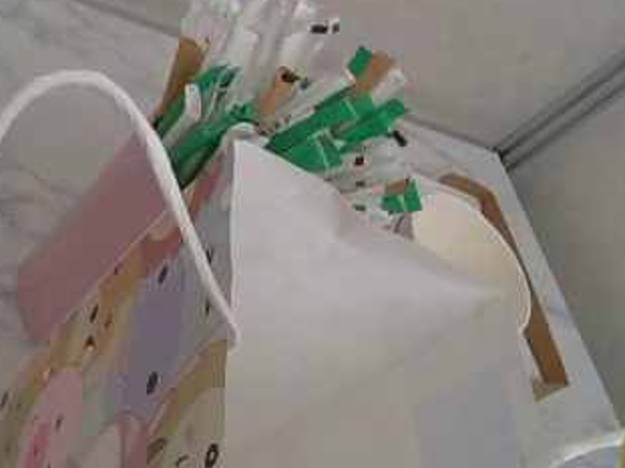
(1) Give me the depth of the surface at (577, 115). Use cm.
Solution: 99.0 cm.
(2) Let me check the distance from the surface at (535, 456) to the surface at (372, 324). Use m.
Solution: 0.068 m.
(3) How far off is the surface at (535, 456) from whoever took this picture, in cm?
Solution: 24.2 cm.
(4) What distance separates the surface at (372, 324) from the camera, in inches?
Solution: 11.0 in.
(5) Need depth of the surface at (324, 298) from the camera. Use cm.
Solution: 27.0 cm.
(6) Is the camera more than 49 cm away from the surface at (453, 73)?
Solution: Yes.
